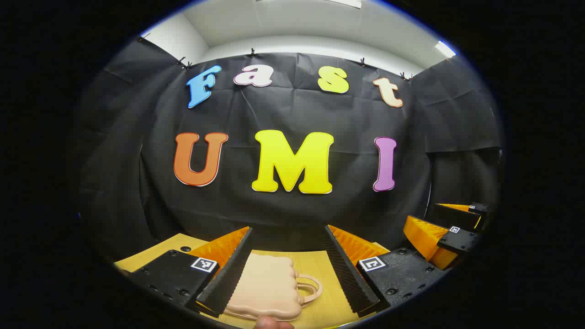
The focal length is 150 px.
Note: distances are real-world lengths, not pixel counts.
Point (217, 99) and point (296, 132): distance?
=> 452 millimetres
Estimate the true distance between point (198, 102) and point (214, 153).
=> 363 millimetres
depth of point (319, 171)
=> 596 millimetres
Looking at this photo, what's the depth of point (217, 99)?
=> 588 millimetres
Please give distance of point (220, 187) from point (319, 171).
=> 442 millimetres
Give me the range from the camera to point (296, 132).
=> 599 millimetres
